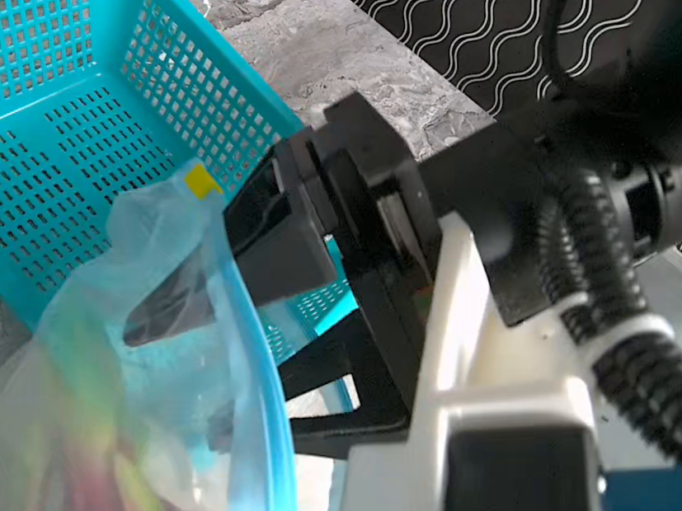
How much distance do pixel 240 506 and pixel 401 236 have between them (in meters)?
0.083

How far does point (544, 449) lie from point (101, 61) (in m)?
0.526

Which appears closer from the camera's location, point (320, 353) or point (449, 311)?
point (449, 311)

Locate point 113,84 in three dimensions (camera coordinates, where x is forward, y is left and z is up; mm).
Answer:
(514, 218, 152)

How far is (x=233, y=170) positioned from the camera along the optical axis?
1.630ft

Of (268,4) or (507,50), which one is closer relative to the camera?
(268,4)

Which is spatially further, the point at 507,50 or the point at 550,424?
the point at 507,50

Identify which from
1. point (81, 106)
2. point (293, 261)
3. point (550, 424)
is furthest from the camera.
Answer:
point (81, 106)

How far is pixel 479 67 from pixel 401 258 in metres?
0.686

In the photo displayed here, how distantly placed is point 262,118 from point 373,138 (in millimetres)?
320

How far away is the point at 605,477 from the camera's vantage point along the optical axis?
0.097 metres

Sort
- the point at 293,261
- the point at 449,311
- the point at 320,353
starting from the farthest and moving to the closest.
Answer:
the point at 320,353 → the point at 293,261 → the point at 449,311

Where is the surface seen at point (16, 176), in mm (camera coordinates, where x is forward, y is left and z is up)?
(427, 263, 60)

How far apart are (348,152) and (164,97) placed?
39.9 cm

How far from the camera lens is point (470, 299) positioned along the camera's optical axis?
0.132m

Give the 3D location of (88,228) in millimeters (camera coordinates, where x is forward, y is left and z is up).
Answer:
(436, 208, 21)

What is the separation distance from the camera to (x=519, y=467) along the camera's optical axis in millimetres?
91

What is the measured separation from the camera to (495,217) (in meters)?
0.157

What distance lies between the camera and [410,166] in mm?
144

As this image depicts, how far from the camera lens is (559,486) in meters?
0.087

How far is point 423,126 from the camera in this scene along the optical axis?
707 millimetres

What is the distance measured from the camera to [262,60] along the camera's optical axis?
2.069 feet

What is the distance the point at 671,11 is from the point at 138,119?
0.471 metres
